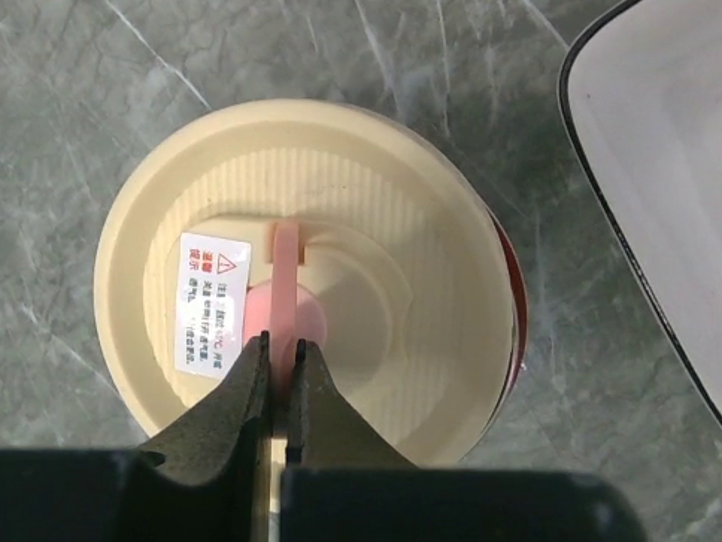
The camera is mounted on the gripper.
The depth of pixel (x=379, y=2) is 20.3 cm.
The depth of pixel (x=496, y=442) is 23.6 cm.
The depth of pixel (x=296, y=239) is 14.3 cm.
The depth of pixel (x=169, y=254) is 15.6 cm.
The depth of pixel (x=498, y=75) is 20.3 cm.
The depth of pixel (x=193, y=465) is 7.0 cm.
